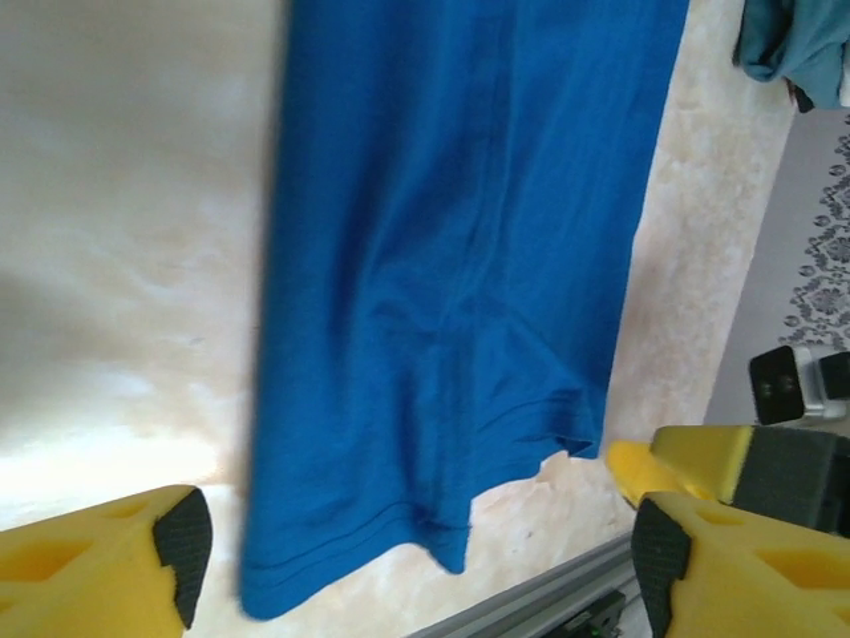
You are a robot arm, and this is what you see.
The gap from the gripper tips to the royal-blue t-shirt near 452,266 is around 11.1 centimetres.
